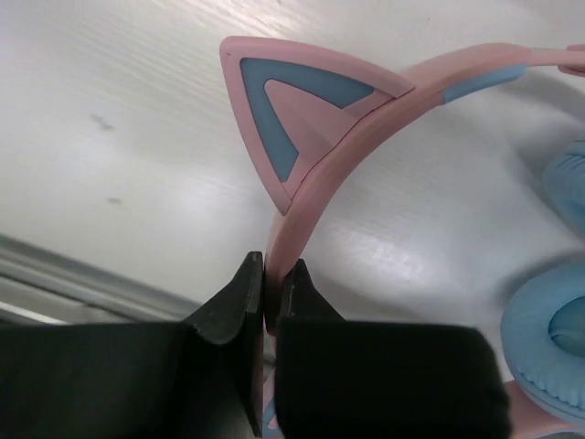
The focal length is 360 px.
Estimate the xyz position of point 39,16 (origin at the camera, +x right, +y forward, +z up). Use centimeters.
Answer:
(-11.8, 16.5, 9.6)

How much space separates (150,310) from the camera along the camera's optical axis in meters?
0.229

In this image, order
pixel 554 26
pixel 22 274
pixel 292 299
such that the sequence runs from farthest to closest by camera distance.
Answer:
pixel 22 274
pixel 554 26
pixel 292 299

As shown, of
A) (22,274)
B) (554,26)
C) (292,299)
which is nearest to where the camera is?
(292,299)

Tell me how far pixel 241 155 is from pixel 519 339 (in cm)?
16.7

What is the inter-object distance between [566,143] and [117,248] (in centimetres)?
25.3

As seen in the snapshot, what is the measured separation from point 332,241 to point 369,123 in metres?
0.110

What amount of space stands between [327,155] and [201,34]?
0.337ft

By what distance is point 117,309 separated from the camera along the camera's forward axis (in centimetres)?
22.8

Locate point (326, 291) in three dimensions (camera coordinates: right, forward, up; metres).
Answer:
(0.021, 0.221, -0.042)

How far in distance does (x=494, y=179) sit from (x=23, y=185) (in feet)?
0.848

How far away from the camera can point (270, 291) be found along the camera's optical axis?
128 mm

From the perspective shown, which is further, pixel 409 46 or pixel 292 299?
pixel 409 46

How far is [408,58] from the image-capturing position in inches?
6.66

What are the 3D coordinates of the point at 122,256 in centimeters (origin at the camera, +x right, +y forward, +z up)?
(-10.2, 21.5, -2.0)

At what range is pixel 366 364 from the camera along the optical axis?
35 millimetres

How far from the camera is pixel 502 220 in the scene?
0.200 metres

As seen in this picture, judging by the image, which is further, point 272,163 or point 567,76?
point 567,76

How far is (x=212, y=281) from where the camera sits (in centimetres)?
22.0

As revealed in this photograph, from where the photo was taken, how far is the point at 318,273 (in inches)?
8.51

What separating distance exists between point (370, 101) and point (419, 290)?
149 mm

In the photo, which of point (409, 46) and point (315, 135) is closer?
point (315, 135)

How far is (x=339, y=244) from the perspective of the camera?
20.8cm
